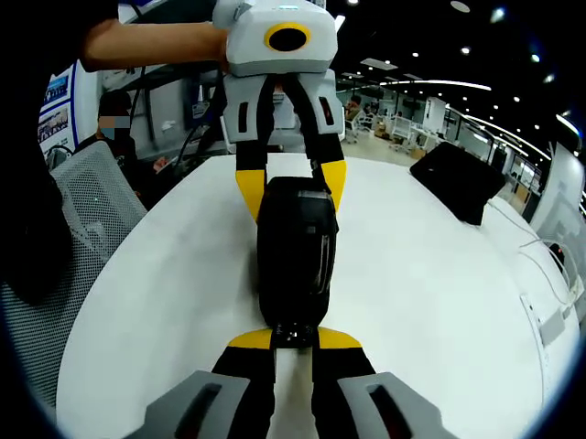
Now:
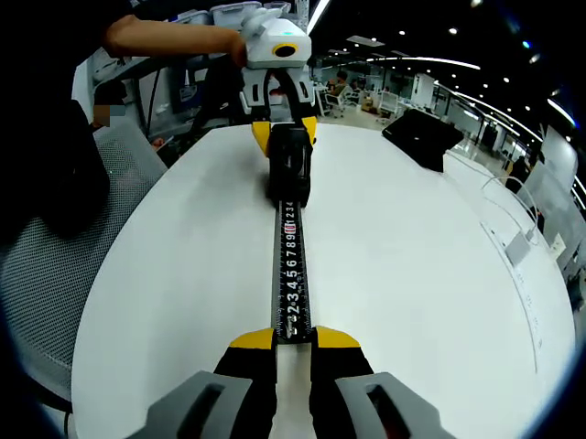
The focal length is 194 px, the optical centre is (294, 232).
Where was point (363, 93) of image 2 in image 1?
[376, 118]
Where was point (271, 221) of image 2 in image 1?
hidden
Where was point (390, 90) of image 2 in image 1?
[403, 115]
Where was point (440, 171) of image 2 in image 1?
[478, 224]
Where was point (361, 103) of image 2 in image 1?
[374, 129]
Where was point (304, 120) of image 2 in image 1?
[326, 168]
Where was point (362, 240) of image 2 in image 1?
hidden
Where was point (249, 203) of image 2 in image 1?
[233, 307]
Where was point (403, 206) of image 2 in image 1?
[449, 301]
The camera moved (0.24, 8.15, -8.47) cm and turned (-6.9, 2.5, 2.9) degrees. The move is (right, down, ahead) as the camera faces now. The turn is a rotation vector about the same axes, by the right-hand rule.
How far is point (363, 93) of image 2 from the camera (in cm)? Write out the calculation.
In image 1: (376, 118)
Lens distortion: too large to triangulate
Depth by eye: about 389.9 cm
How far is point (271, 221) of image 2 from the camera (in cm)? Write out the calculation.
In image 1: hidden, so can't triangulate
Depth by eye: about 21.0 cm
